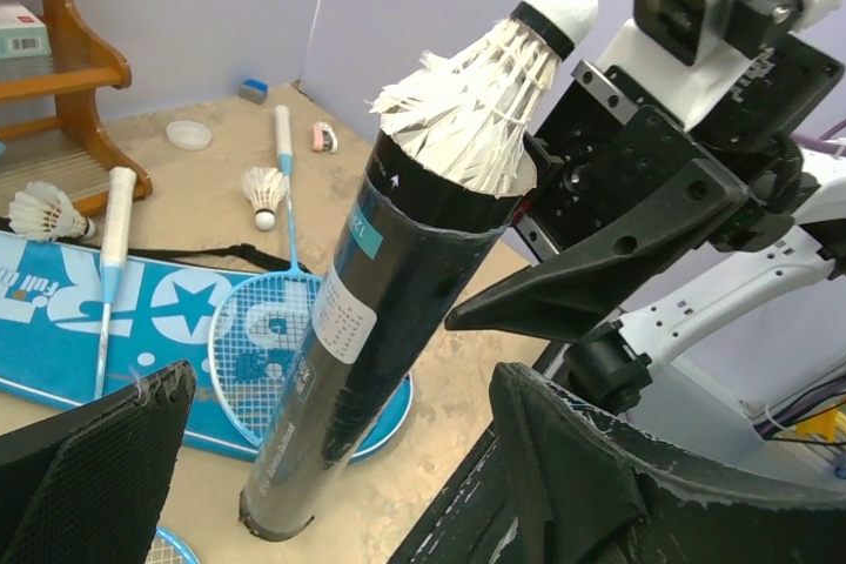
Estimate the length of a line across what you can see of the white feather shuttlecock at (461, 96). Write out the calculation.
Actual size ≈ 5.4 cm
Edges: (437, 174), (481, 38)
Size in the image = √((481 − 437)² + (174 − 38)²) = 143 px
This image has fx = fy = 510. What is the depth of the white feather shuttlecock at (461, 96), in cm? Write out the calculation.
Depth = focal length × actual size / size in the image = 510 × 5.4 / 143 = 19.3 cm
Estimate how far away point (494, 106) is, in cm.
18.1
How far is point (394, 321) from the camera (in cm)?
23.0
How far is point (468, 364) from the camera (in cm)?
66.0
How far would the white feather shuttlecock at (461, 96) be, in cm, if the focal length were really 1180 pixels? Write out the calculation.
Depth = focal length × actual size / size in the image = 1180 × 5.4 / 143 = 44.6 cm
